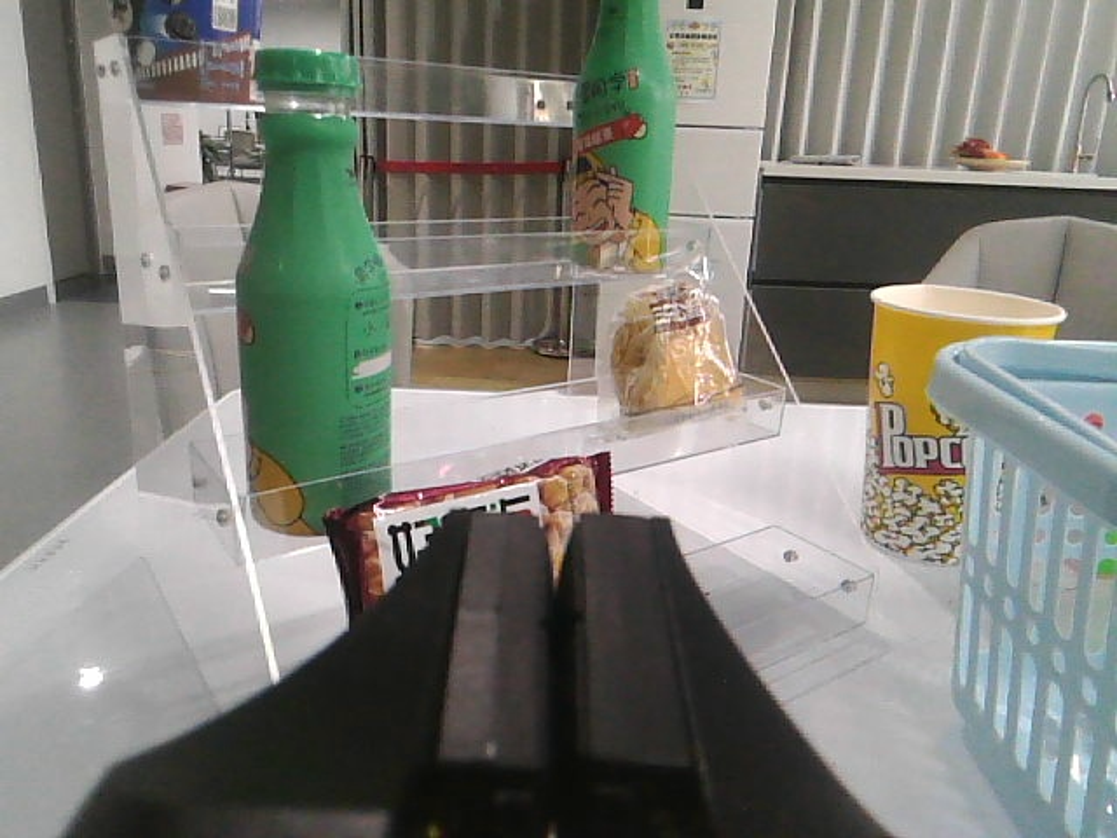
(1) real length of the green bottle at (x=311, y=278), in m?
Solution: 0.202
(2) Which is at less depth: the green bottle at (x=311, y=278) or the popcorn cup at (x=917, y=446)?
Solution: green bottle
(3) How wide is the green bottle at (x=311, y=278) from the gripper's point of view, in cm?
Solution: 6.3
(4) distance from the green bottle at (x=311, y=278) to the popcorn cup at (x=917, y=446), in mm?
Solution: 423
